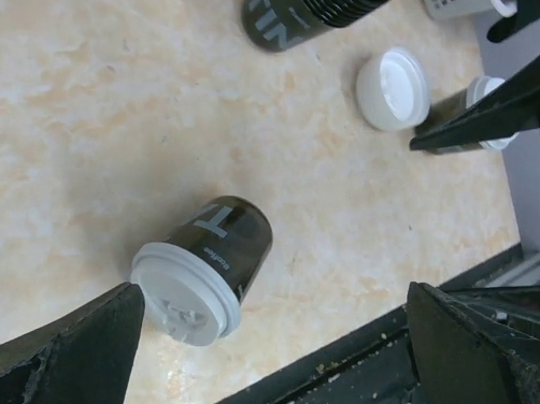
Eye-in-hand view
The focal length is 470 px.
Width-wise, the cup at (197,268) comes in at 78 millimeters.
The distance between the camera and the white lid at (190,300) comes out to 316 millimeters.
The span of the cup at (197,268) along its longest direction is 114 millimeters.
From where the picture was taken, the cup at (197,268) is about 309 millimeters away.
